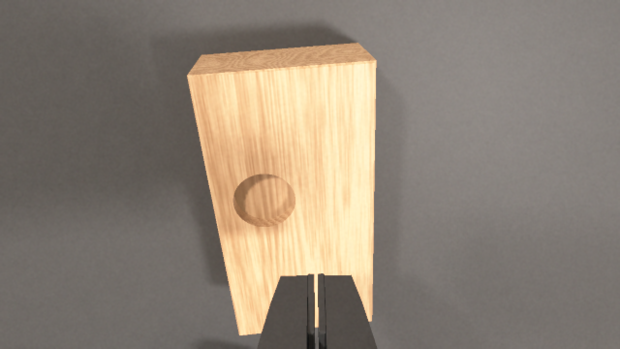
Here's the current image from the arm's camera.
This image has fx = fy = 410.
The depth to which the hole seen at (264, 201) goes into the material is 4 mm.
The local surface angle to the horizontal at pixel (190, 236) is 0°.
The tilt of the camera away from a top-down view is 28°.
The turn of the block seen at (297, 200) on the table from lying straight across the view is 87°.
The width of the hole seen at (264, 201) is 17 mm.
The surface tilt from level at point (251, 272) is 0°.
